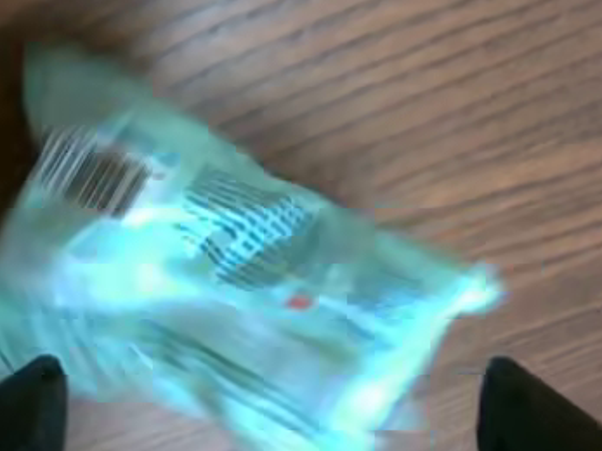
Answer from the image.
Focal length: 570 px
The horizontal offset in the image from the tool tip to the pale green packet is 1.0 centimeters left.
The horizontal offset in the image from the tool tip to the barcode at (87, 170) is 3.6 centimeters left.
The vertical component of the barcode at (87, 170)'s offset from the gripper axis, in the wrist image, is 2.5 centimeters up.
